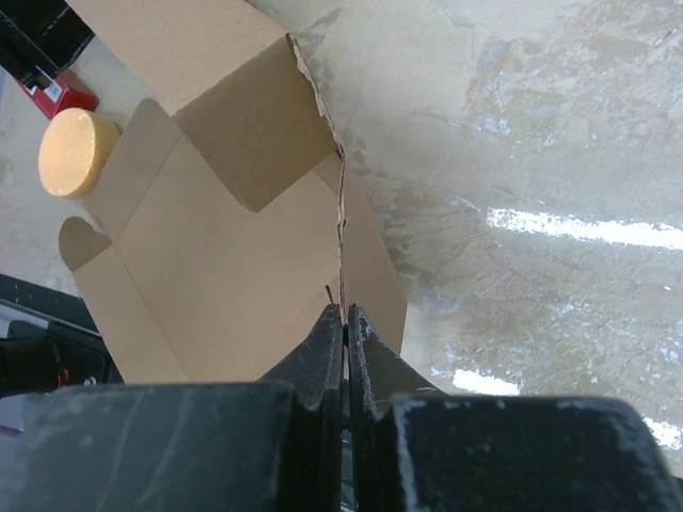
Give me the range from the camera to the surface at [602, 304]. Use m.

0.288 m.

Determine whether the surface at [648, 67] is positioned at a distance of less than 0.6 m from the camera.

Yes.

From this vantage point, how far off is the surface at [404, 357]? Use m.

0.343 m.

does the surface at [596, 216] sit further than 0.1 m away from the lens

Yes.

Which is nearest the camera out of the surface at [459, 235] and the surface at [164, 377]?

The surface at [459, 235].

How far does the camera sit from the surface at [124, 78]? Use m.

0.518 m.

